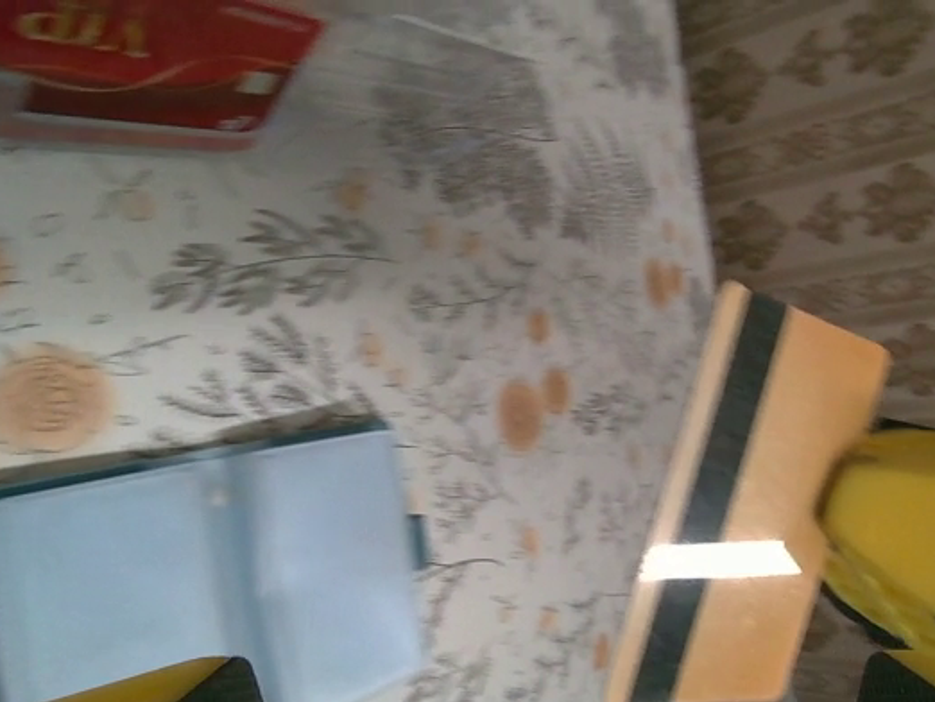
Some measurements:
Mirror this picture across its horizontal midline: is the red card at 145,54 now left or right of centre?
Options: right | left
left
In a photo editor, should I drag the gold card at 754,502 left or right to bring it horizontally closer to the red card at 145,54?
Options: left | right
left
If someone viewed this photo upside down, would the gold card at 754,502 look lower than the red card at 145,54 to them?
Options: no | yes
no
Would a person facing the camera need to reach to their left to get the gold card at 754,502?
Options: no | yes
yes
